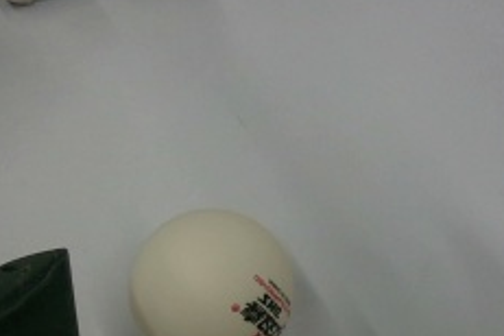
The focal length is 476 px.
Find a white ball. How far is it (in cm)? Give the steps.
Position in the image: (213, 291)
Opposite edges: (131, 292), (293, 292)
Apparent span = 293 - 131 = 162 px
Real span ≈ 3.6 cm
Depth = focal length * real span / apparent span = 476 * 3.6 / 162 = 10.6 cm
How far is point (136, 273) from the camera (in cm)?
10.8
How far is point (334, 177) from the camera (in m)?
0.155
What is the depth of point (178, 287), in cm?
10.1
